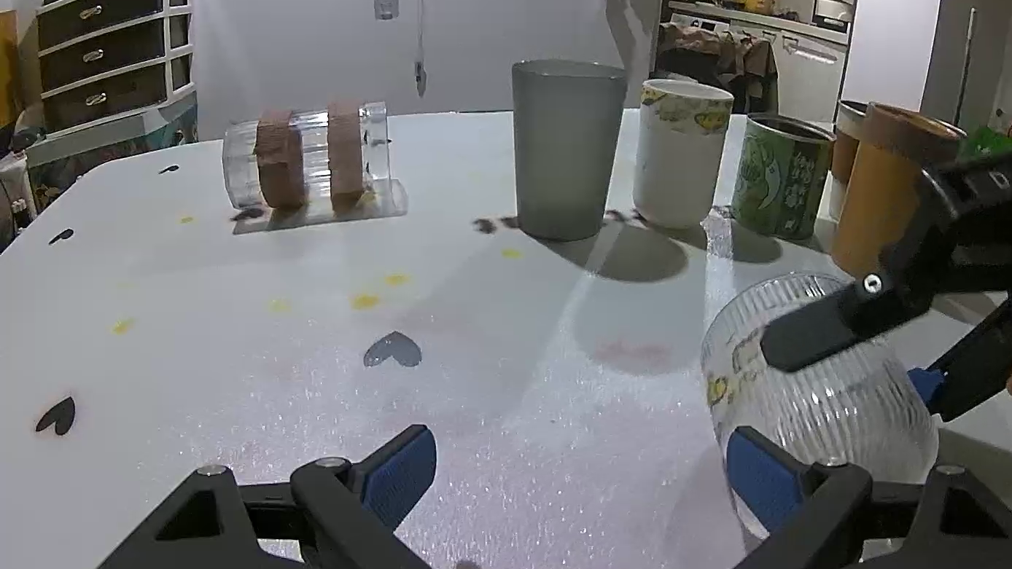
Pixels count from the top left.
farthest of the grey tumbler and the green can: green can
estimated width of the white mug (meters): 0.058
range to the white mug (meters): 0.337
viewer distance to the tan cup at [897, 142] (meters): 0.298
